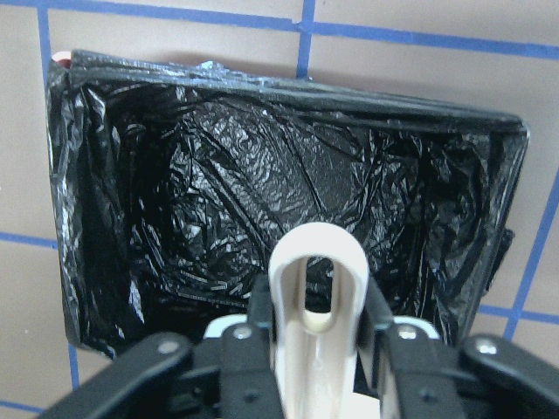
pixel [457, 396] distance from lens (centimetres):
8.0
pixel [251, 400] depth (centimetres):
8.1
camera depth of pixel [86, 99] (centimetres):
30.3
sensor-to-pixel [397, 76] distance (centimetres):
34.9
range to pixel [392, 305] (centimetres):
37.5
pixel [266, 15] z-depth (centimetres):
34.8
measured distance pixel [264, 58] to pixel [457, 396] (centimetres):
33.1
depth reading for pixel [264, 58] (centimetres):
35.9
